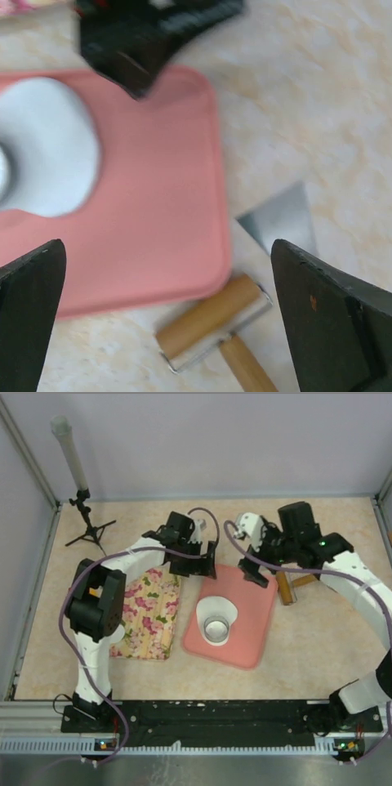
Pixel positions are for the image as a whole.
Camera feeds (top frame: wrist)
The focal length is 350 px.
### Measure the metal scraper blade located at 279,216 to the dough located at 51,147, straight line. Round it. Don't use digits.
Twenty-three centimetres.

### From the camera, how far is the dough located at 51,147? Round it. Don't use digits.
Thirty centimetres.

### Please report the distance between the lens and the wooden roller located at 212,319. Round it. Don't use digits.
Thirty-three centimetres.

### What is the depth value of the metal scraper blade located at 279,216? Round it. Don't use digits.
Thirty-seven centimetres.

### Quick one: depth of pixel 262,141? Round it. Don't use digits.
Thirty-seven centimetres.

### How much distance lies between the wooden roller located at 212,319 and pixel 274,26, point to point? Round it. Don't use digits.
Thirty centimetres.

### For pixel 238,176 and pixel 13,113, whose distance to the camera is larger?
Pixel 238,176.

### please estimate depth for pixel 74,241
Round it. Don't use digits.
Thirty-two centimetres.

